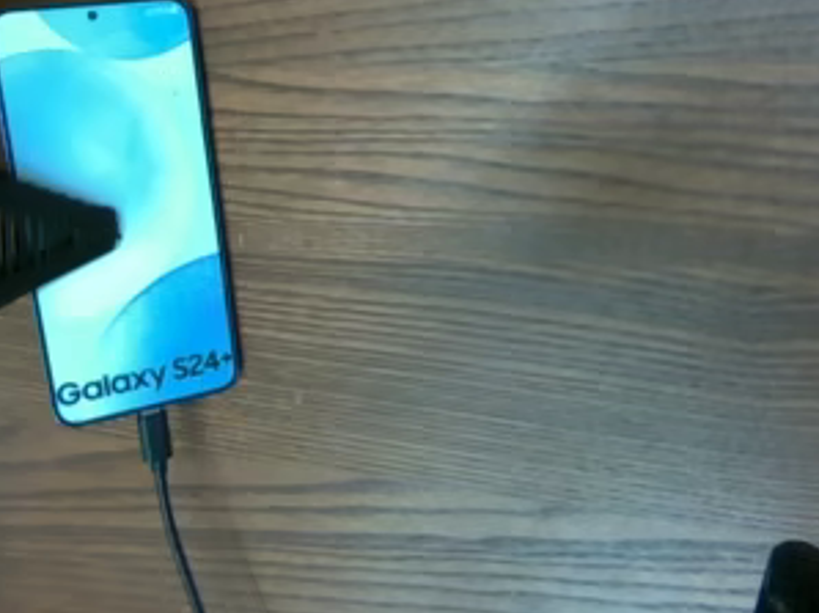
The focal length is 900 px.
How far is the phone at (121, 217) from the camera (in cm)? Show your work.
Real size ≈ 15.6 cm
Opposite edges: (86, 4), (153, 406)
Apparent size = √((153 − 86)² + (406 − 4)²) = 408 px
Distance from the camera = focal length × real size ÷ apparent size = 900 × 15.6 ÷ 408 = 34.4 cm
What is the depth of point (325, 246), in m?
0.347
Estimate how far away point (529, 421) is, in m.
0.334
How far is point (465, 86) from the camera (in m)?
0.314
